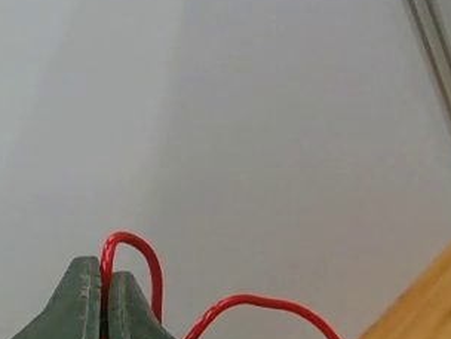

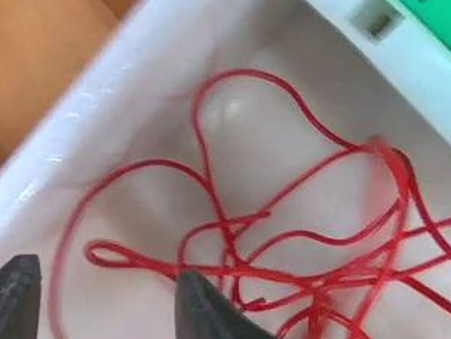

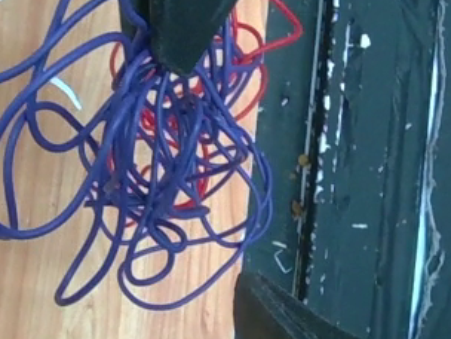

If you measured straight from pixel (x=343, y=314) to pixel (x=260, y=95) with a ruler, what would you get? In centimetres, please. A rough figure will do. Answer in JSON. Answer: {"value_cm": 13}
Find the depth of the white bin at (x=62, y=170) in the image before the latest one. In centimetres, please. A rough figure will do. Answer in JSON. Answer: {"value_cm": 14}
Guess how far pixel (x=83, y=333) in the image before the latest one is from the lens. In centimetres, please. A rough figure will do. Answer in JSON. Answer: {"value_cm": 17}
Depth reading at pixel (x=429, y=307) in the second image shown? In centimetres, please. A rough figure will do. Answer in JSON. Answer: {"value_cm": 20}
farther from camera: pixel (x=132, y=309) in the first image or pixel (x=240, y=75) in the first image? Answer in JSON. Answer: {"value": "pixel (x=240, y=75) in the first image"}
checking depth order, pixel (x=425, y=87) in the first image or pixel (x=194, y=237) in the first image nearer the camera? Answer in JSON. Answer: {"value": "pixel (x=194, y=237) in the first image"}
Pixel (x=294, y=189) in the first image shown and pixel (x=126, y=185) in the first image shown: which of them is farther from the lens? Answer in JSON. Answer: {"value": "pixel (x=294, y=189) in the first image shown"}
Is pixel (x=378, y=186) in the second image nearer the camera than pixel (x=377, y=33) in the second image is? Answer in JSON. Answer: {"value": false}
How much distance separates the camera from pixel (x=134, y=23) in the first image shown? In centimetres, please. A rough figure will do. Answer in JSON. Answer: {"value_cm": 75}
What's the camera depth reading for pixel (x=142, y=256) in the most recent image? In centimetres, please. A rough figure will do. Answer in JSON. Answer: {"value_cm": 33}
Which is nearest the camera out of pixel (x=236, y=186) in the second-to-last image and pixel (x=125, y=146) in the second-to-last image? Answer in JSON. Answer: {"value": "pixel (x=125, y=146) in the second-to-last image"}
